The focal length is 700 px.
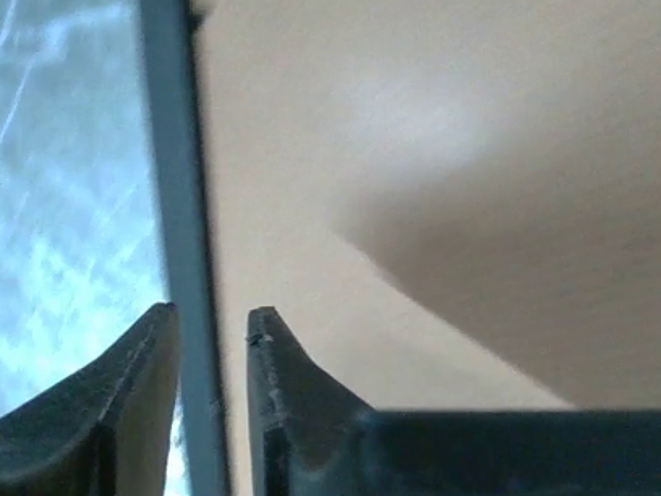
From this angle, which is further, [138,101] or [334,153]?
[138,101]

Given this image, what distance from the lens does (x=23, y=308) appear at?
331mm

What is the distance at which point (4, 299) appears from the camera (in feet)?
1.122

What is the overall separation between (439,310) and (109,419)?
0.116 metres

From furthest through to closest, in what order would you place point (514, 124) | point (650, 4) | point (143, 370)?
point (514, 124) → point (650, 4) → point (143, 370)

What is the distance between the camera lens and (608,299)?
0.157 meters

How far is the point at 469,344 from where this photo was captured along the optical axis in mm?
182

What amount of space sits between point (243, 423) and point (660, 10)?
180 millimetres

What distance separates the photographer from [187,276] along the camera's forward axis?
0.238 m

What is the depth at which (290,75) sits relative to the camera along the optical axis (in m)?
0.187

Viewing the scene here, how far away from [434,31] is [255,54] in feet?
0.179

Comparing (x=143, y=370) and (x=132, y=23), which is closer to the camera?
(x=143, y=370)

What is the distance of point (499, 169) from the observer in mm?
162

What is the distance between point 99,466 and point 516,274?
0.120 m

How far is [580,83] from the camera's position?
146 mm

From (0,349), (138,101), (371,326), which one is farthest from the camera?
(0,349)

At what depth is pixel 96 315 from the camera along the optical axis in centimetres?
28.9

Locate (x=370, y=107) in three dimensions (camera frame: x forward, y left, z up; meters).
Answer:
(0.176, -0.009, 0.035)

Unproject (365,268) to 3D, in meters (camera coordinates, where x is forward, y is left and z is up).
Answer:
(0.194, -0.009, -0.005)

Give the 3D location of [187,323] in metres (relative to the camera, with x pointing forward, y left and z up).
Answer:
(0.246, 0.051, -0.027)

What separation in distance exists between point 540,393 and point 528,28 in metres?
0.084

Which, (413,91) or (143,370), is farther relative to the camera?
(413,91)

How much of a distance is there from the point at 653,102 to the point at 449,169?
0.045 m
